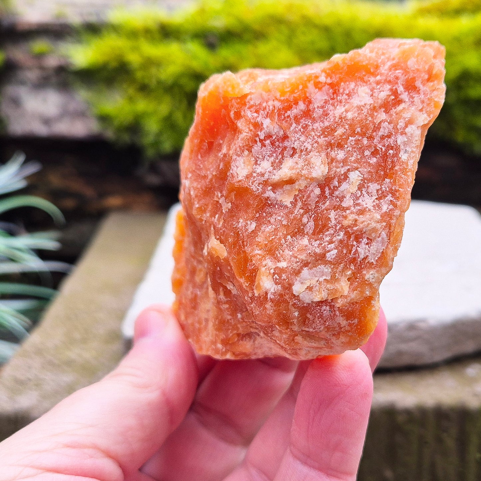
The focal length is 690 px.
Operator: In this picture, how far from the camera is the orange calcite stone at pixel [300, 200]? Don't use digits.
Robot: Seventeen centimetres.
Operator: what depth is pixel [336, 309] at
Don't use digits.
Robot: Sixteen centimetres.
Operator: Looking at this photo, what's the depth of pixel [378, 403]? Don't use digits.
Robot: Twenty-four centimetres.
Operator: Pixel [302, 333] is how far from the camera? Don't use digits.
Robot: Seventeen centimetres.
Operator: Pixel [302, 333] to the orange calcite stone at pixel [300, 200], how far? Don't use digits.
Robot: Three centimetres.
Operator: Quick one: depth of pixel [175, 333]? Don't use digits.
Robot: Twenty centimetres.
Operator: Any idea how far pixel [336, 309] is from pixel [175, 333]? Don't use digits.
Robot: Six centimetres.
